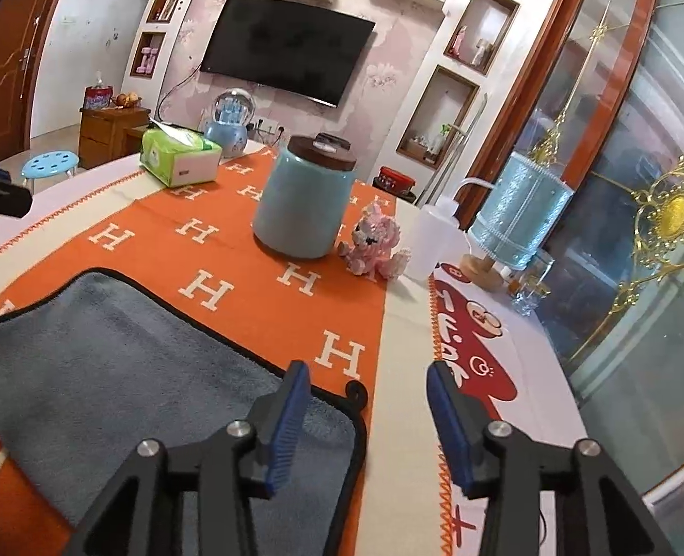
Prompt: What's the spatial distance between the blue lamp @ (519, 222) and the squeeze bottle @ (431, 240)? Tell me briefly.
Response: 17.8 cm

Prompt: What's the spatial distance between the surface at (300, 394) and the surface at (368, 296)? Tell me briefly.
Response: 29.9 cm

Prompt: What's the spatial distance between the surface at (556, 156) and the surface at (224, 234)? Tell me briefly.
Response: 98.3 cm

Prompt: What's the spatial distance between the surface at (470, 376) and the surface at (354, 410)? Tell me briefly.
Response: 17.7 cm

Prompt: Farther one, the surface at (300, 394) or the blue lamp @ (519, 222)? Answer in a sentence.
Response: The blue lamp @ (519, 222) is the farther one.

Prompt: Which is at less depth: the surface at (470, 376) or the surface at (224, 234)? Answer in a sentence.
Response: The surface at (470, 376) is nearer.

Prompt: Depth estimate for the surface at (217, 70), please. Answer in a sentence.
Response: Its depth is about 176.6 cm.

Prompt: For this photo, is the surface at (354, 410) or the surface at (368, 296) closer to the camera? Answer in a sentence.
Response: The surface at (354, 410) is closest.

